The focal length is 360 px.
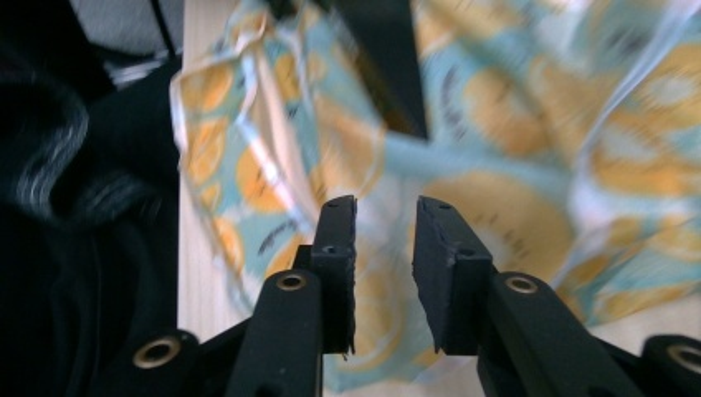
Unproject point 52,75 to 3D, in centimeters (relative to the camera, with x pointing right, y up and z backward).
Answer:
(-30.9, 12.8, -37.0)

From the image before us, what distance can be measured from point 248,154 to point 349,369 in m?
0.137

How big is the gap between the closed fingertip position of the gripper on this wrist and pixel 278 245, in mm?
99

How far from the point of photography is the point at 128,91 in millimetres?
319

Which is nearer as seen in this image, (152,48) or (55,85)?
(55,85)

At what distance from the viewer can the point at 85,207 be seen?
0.805 feet

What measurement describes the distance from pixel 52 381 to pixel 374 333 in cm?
20.5

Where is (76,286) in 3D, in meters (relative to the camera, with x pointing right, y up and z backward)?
(-0.177, -0.058, -0.231)

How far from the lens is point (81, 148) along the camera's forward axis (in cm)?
24.0

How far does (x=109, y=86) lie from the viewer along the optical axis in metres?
0.417

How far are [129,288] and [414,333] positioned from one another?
19.9cm

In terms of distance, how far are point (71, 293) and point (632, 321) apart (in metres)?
0.315

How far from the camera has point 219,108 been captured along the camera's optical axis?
9.53 inches

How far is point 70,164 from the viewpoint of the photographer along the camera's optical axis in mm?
233

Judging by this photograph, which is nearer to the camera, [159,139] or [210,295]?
[210,295]

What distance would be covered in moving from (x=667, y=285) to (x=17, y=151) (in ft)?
1.205

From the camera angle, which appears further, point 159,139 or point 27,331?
point 159,139

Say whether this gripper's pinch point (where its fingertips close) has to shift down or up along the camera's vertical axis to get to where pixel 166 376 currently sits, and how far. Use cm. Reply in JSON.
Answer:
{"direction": "down", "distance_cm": 1.9}

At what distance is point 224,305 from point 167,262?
9.3cm

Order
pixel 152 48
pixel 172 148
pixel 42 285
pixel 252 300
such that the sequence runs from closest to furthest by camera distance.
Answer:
1. pixel 252 300
2. pixel 42 285
3. pixel 172 148
4. pixel 152 48

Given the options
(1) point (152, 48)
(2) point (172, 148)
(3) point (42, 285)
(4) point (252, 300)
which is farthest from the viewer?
(1) point (152, 48)

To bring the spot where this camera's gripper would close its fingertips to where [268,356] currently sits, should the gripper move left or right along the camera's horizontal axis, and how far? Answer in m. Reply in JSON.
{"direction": "left", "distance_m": 0.021}

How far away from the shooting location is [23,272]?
223mm

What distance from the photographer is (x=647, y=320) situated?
0.162 metres

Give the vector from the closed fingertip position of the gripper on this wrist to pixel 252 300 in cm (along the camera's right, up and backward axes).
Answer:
(-6.0, -4.6, -7.4)

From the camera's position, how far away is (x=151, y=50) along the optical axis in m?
1.206

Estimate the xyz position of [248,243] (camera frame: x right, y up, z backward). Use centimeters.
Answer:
(-5.6, -2.5, -20.0)
